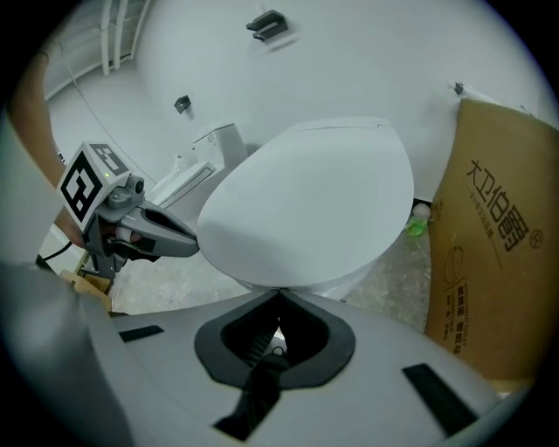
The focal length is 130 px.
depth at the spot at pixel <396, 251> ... 499 millimeters
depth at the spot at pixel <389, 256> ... 499 millimeters
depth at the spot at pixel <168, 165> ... 1661 millimeters
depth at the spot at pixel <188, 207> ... 670 millimeters
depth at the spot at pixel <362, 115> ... 457 millimeters
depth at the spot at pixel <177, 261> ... 847 millimeters
